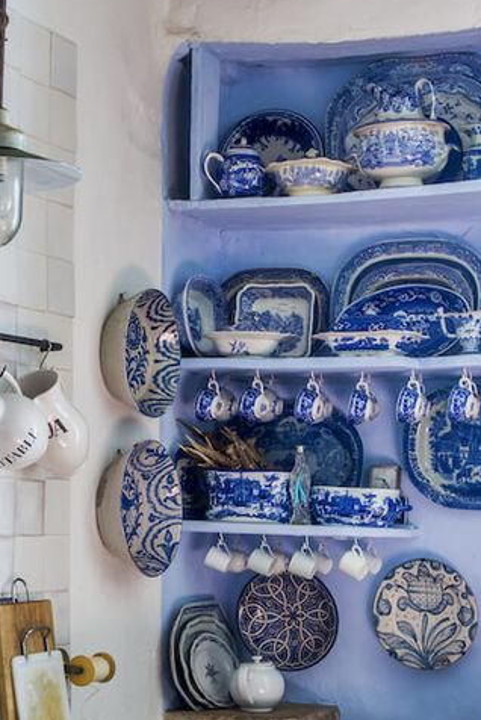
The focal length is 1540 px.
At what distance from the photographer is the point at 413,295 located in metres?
3.66

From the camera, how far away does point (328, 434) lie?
12.2ft

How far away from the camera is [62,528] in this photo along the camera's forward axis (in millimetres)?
3147

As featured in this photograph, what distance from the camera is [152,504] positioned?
10.8ft

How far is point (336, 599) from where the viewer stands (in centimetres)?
369

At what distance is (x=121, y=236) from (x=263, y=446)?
0.66 meters

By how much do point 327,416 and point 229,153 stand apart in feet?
2.18

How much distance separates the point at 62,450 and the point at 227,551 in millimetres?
718

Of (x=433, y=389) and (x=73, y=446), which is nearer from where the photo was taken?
(x=73, y=446)

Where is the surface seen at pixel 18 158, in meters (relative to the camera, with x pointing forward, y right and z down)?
(2.37, -0.34, -0.31)

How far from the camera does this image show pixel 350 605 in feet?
12.1

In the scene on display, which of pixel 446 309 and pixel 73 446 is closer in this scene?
pixel 73 446

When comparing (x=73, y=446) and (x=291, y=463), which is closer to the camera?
(x=73, y=446)

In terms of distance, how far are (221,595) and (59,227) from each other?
42.6 inches

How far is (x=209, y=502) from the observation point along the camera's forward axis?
11.7 ft

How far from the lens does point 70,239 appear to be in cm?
324

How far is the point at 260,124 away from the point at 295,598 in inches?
45.6

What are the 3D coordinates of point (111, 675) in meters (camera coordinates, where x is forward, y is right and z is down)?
(3.06, -0.26, 0.63)

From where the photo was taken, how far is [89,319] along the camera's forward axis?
10.8 feet

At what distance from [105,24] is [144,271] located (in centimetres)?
55

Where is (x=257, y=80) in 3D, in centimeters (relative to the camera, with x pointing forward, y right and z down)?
(387, 4, -69)
